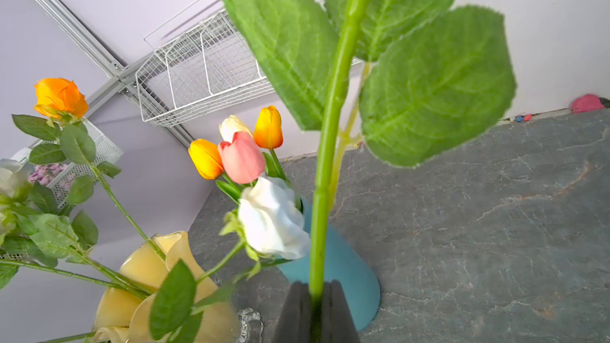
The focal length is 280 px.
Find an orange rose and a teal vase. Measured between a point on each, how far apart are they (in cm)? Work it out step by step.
Orange rose: pixel (60, 95), depth ≈ 41.3 cm
Teal vase: pixel (346, 267), depth ≈ 36.8 cm
Difference across the image ≈ 46.6 cm
Depth difference = 41.3 − 36.8 = 4.5 cm
Distance = √(difference across the image² + depth difference²) = √(46.6² + 4.5²) = 46.8 cm
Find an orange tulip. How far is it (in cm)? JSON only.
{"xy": [268, 134], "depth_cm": 30.8}
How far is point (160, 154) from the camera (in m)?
0.829
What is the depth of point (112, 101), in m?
0.752
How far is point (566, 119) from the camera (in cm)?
47.5
